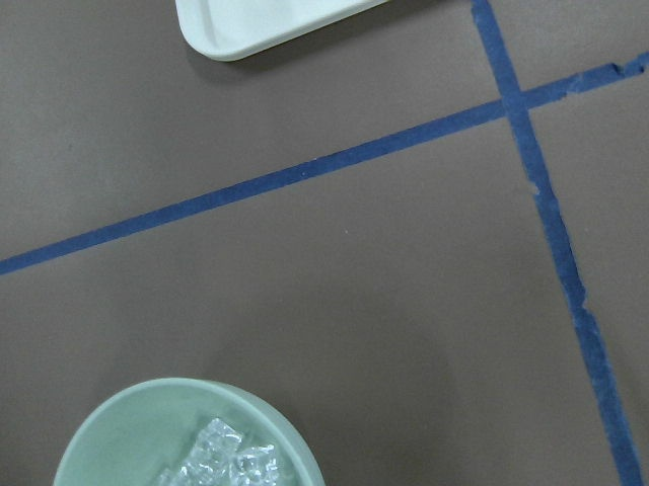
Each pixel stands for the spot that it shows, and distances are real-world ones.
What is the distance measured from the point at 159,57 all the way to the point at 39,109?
9.9 cm

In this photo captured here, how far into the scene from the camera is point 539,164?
22.9 cm

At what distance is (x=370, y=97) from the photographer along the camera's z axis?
257 millimetres

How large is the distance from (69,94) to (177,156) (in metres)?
0.100

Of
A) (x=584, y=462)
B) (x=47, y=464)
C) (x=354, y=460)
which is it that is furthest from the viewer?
(x=47, y=464)

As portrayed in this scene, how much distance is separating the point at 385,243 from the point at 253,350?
0.094 metres

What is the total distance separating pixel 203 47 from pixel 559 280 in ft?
0.764

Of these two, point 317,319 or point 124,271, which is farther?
point 124,271

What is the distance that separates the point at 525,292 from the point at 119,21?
302mm

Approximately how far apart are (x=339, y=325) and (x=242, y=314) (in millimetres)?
56

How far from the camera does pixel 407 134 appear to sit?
249mm

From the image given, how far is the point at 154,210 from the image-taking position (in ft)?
0.944

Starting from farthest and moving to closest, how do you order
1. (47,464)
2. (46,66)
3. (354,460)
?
1. (46,66)
2. (47,464)
3. (354,460)

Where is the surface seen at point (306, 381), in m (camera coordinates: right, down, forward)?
(-0.010, 0.074, 0.249)

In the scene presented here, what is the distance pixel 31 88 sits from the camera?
0.327m

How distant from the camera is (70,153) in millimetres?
311

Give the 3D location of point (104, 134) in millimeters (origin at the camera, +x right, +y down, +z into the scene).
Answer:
(-144, -70, 305)

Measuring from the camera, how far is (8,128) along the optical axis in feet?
1.081

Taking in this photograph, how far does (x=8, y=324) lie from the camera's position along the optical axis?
12.20 inches

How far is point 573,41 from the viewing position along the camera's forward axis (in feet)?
0.756

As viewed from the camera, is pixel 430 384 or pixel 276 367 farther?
pixel 276 367

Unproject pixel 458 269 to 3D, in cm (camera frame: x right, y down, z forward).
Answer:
(6.6, 1.4, 23.4)

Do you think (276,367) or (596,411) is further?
(276,367)
